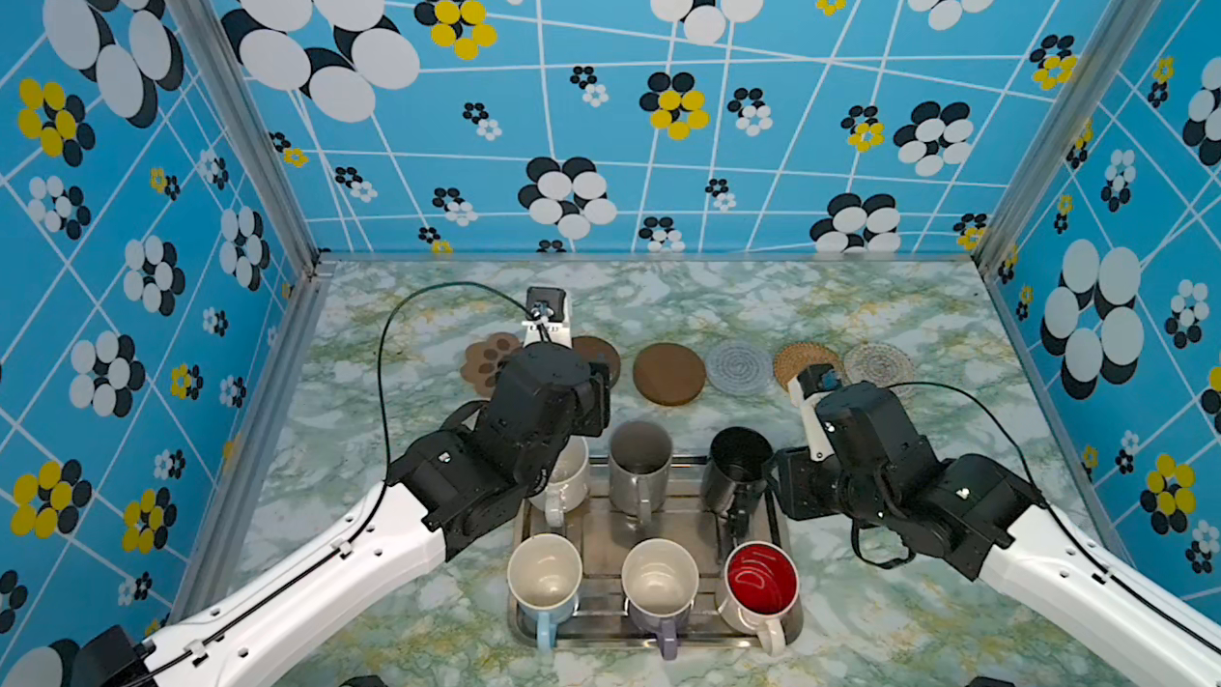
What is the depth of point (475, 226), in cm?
122.4
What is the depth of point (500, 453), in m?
0.551
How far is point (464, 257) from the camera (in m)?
1.244
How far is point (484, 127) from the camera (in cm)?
108.0
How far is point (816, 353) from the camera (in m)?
1.092
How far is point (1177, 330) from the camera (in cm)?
86.3
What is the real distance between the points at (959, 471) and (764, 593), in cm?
38.3
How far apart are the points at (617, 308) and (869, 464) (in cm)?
61.9
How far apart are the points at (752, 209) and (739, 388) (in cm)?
33.0
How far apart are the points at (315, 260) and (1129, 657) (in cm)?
120.8
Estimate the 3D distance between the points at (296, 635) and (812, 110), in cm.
94.5
